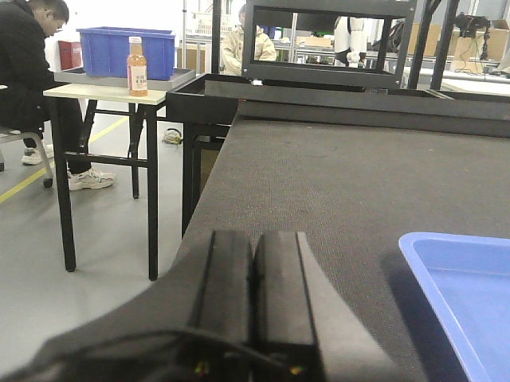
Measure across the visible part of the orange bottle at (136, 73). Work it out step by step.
Actual size ≈ 17.9 cm
Edge pixels: (135, 36), (138, 95)
Apparent size = √((138 − 135)² + (95 − 36)²) = 59 px
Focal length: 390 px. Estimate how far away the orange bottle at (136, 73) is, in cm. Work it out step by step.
Distance = focal length × actual size / apparent size = 390 × 17.9 / 59 = 118.3 cm
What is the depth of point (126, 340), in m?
0.064
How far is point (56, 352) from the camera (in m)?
0.059
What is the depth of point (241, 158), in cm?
72.0
